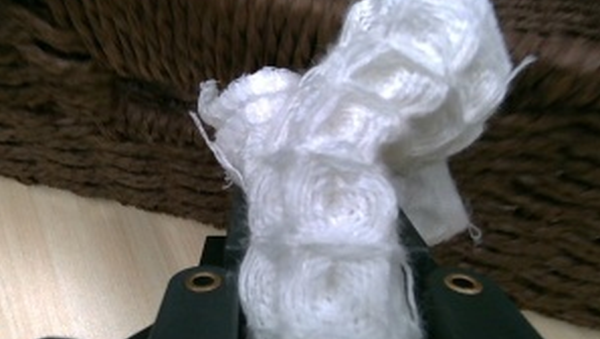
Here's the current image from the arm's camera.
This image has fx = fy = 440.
For this image, determine the depth of the bunched white cloth @ (342, 170).
68 mm.
What's the camera's distance to the surface at (231, 313)?
65 mm.
The surface at (330, 216) vs the surface at (118, 327): is the first one farther from the camera?
No.
The surface at (138, 323): more than 300 mm from the lens or not?
No.
